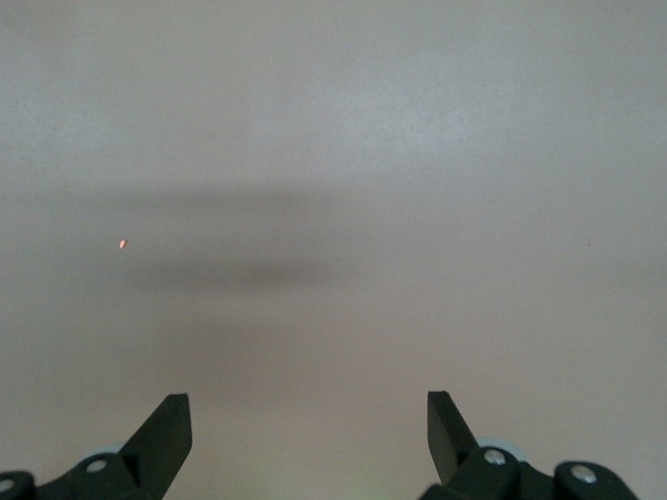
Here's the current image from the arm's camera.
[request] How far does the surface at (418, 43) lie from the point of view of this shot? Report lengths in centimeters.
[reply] Looks like 50.0cm.
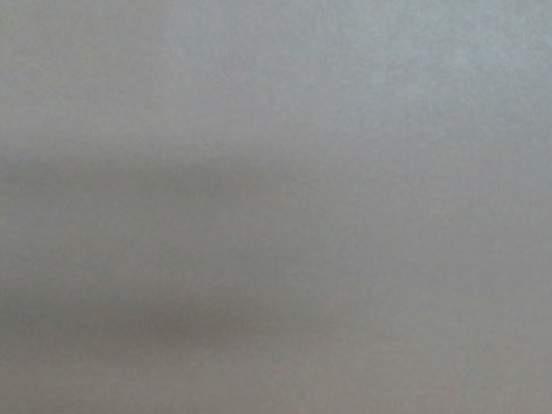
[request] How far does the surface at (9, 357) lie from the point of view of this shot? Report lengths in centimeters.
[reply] Looks like 59.5cm.
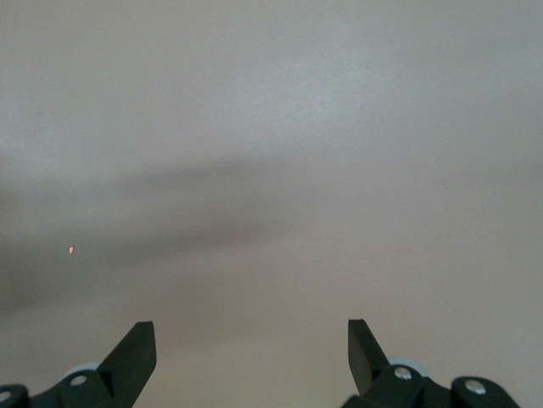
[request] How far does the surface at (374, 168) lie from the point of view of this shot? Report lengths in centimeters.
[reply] Looks like 55.3cm.
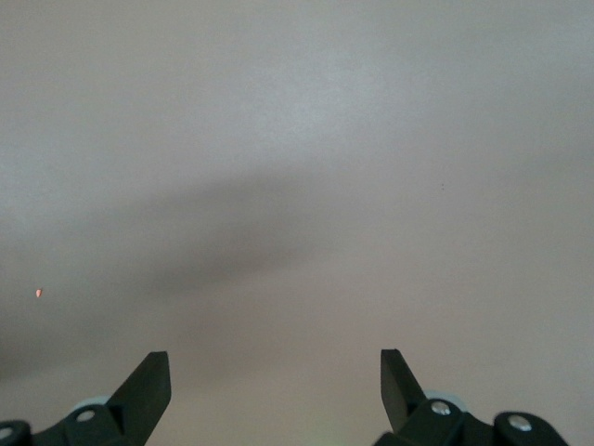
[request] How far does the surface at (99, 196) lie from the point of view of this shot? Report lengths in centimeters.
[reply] Looks like 53.1cm.
